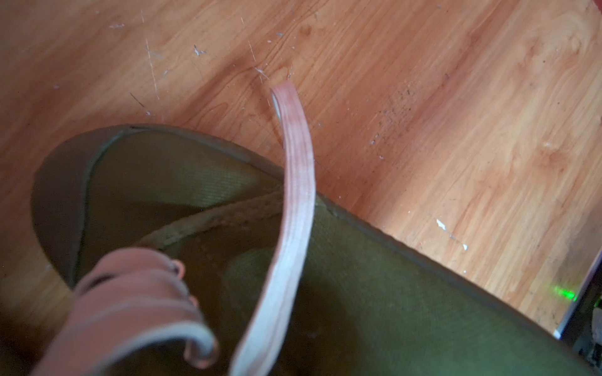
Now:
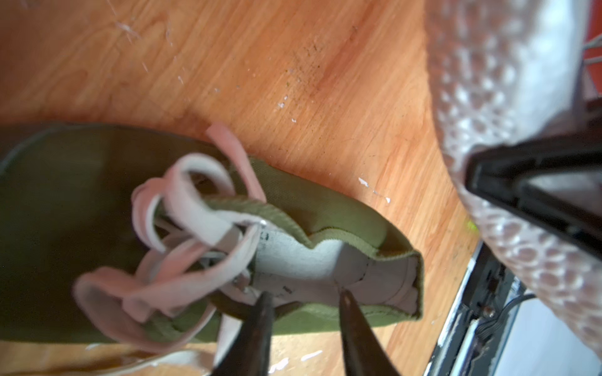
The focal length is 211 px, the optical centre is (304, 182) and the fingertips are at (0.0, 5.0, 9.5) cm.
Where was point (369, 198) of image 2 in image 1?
[445, 242]
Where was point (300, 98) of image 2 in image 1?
[389, 137]
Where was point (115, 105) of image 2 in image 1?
[242, 131]
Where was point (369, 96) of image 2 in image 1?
[455, 140]
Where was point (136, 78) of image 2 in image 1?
[261, 111]
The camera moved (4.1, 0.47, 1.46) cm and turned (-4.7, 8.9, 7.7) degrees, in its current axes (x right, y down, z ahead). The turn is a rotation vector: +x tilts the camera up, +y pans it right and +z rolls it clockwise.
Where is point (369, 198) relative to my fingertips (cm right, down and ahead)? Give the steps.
In image 1: (445, 242)
Lens distortion: small
With the camera's turn undone = (445, 242) rotated by (4.7, -8.9, -7.7) degrees = (405, 204)
Disparity in x = 405 - 369 = 36 px
Pixels from centre = 405 - 304 = 101 px
Depth = (focal length · move right - pixels from centre · move ahead) / disparity = (211 · 4.1 - 101 · 1.46) / 36 = (865.1 - 147.46) / 36 = 717.64 / 36 = 19.9 cm
Right of the camera = (x - centre x) · depth / focal length = (369 - 304) · 19.9 / 211 = 6.1 cm
Down from the camera = (y - centre y) · depth / focal length = (198 - 182) · 19.9 / 211 = 1.5 cm
Offset = (right, down, depth) - fingertips = (6.1, 1.5, 19.9) - (0.0, 5.0, 9.5) = (6.1, -3.5, 10.4) cm
Between the fingers? no
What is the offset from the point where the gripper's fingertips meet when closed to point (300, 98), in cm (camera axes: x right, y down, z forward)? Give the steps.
In image 1: (389, 137)
Lens distortion: small
With the camera's turn undone = (389, 137) rotated by (4.7, -8.9, -7.7) degrees = (347, 112)
Disparity in x = 347 - 300 = 47 px
Pixels from centre = 347 - 304 = 43 px
Depth = (focal length · move right - pixels from centre · move ahead) / disparity = (211 · 4.1 - 43 · 1.46) / 47 = (865.1 - 62.78) / 47 = 802.32 / 47 = 17.1 cm
Right of the camera ≈ -0.3 cm
Down from the camera ≈ -6.4 cm
Offset = (right, down, depth) - fingertips = (-0.3, -6.4, 17.1) - (0.0, 5.0, 9.5) = (-0.3, -11.4, 7.6) cm
Between the fingers? no
